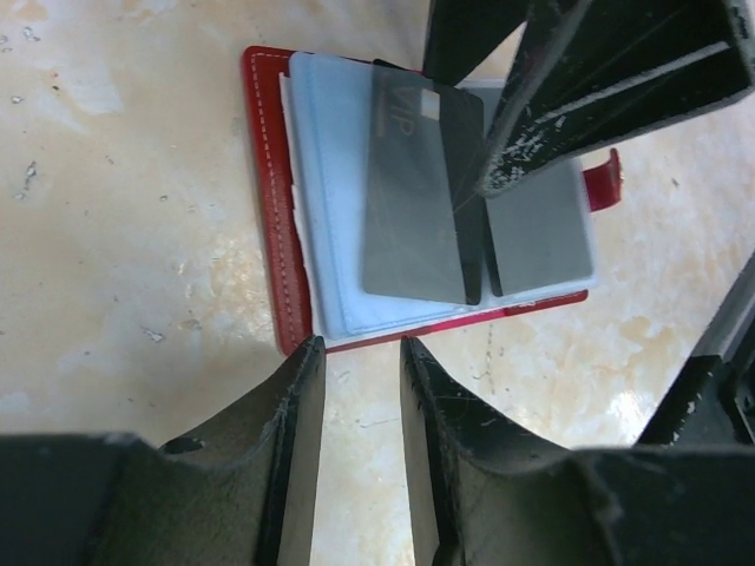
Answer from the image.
Determine the axial distance between the fingertips and the red wallet @ x=263, y=59.
A. 8.5 centimeters B. 15.1 centimeters
Answer: A.
Give the lateral move that would center the gripper on the red wallet @ x=263, y=59.
A. left: 3.3 centimeters B. right: 3.3 centimeters
Answer: A.
